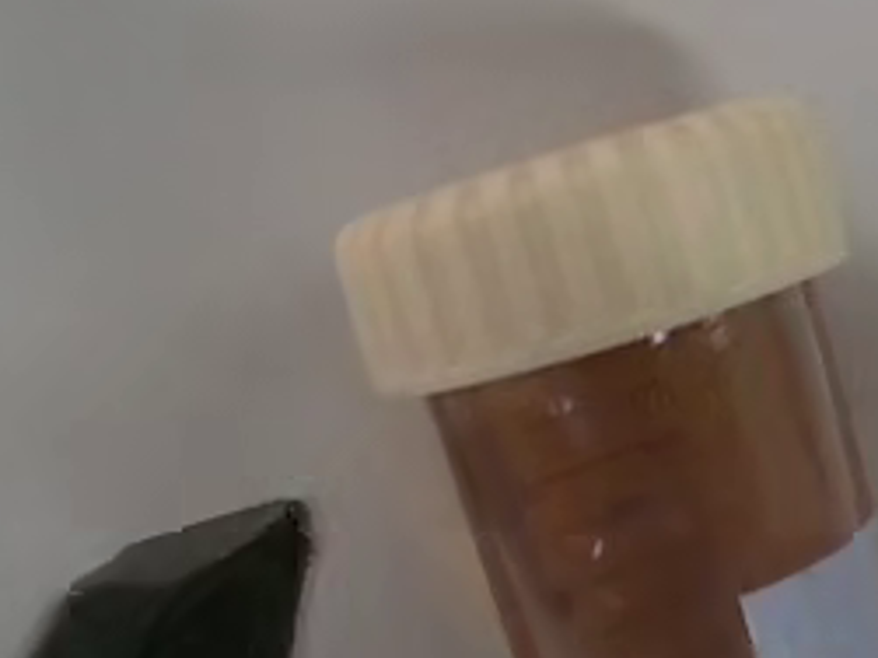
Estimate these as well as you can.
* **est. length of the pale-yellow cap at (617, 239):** 0.04 m
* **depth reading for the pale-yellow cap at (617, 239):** 0.09 m
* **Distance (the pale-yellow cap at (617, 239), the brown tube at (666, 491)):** 0.02 m
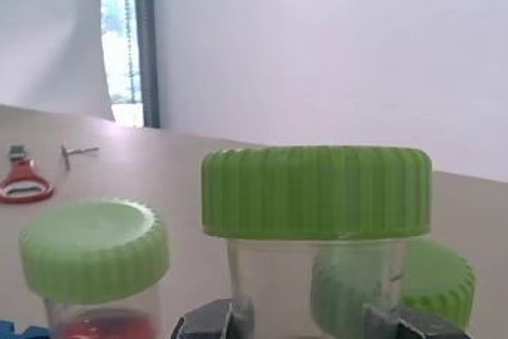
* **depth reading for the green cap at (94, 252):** 0.13 m
